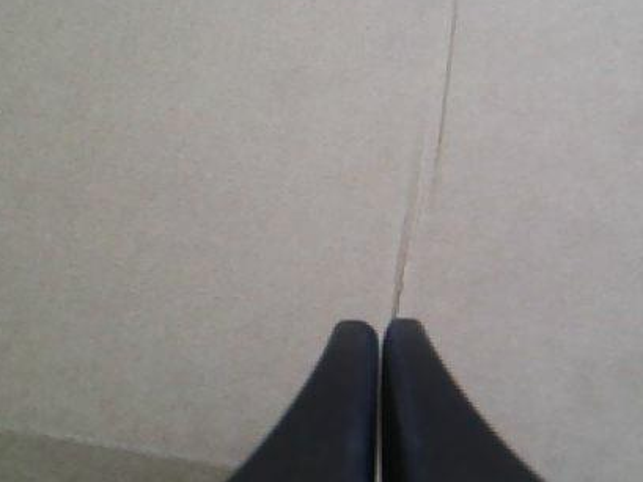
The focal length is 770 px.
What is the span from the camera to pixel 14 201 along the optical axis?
0.245 m

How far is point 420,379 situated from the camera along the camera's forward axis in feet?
0.324

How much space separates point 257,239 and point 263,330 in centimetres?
2.7

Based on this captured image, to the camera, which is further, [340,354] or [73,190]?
[73,190]

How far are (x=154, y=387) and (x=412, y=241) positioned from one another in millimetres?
85

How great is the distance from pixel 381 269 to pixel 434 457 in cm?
14.9

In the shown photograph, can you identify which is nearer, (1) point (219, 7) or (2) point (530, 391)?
(2) point (530, 391)

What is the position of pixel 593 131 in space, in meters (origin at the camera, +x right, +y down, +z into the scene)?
(0.084, -0.034, 0.234)

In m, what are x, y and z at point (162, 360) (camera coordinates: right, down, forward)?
(-0.045, 0.034, 0.229)

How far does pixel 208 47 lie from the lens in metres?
0.253

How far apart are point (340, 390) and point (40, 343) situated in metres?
0.160

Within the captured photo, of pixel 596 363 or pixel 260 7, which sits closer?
pixel 596 363

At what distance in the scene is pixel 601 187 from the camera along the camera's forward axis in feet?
0.755

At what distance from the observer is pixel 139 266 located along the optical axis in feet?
0.776

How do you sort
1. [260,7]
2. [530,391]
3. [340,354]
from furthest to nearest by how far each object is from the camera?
1. [260,7]
2. [530,391]
3. [340,354]

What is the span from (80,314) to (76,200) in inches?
1.40

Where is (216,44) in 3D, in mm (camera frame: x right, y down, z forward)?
(-35, -65, 253)

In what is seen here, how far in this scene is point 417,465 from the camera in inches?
3.19

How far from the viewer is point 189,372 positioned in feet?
0.748

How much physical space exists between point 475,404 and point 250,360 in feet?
0.212

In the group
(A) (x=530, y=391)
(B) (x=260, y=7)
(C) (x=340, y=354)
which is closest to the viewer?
(C) (x=340, y=354)

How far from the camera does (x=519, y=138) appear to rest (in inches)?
9.30

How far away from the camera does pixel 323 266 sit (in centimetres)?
23.2
